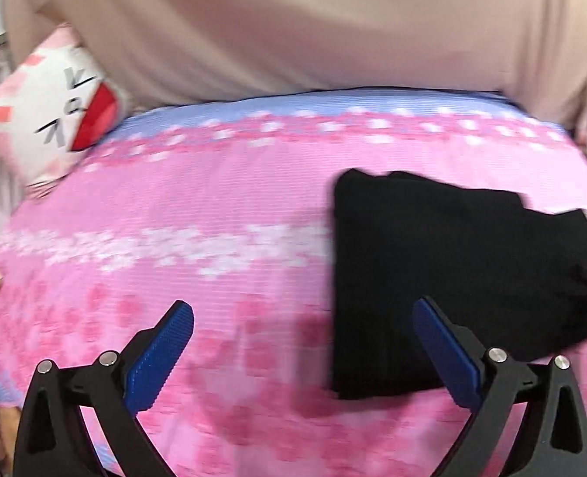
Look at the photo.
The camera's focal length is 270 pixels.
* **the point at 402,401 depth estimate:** 162 millimetres.
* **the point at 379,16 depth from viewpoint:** 315 millimetres.
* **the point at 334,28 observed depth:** 345 millimetres.
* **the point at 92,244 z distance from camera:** 299 millimetres.
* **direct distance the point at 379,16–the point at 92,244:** 563 millimetres.
